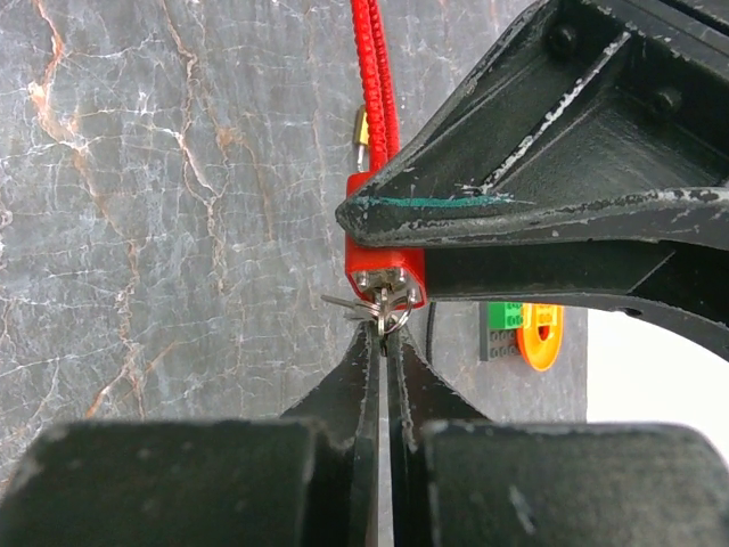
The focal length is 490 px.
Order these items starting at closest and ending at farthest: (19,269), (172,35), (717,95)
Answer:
(717,95) → (19,269) → (172,35)

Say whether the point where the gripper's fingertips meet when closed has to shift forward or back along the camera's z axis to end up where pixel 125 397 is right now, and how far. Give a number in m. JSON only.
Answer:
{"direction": "forward", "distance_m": 0.102}

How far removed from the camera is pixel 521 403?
530mm

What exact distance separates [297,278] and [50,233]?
0.140 metres

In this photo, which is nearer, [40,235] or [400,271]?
[400,271]

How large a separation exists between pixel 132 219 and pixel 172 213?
2.1cm

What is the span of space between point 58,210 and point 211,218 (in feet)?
0.247

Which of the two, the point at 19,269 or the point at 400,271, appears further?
the point at 19,269

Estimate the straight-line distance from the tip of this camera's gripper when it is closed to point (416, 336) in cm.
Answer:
26.4

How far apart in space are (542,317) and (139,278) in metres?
0.395

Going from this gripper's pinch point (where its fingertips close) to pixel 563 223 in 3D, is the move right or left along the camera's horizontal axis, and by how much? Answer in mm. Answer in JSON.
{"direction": "right", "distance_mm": 37}

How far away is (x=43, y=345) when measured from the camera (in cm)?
22.8

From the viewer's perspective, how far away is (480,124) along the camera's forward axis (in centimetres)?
12.6

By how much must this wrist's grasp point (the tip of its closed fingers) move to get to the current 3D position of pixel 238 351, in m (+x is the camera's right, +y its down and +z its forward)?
(-0.081, 0.029, 0.146)

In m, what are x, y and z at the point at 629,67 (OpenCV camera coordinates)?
(0.062, -0.048, 0.112)

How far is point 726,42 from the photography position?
0.323 feet

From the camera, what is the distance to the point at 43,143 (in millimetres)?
232

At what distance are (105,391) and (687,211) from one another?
0.253 metres

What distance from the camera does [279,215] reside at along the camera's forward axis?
32.0cm

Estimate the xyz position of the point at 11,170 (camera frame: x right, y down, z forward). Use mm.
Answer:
(-154, -45, 223)

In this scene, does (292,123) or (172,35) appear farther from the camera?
(292,123)

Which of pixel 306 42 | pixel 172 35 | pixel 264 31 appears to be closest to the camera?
pixel 172 35

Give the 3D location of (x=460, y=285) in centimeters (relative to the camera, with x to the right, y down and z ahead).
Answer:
(3.0, 0.4, 15.1)

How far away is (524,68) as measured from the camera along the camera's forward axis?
126 millimetres

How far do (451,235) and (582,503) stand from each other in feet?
0.297

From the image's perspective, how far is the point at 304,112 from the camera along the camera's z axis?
33.8 cm

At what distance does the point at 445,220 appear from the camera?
0.117m
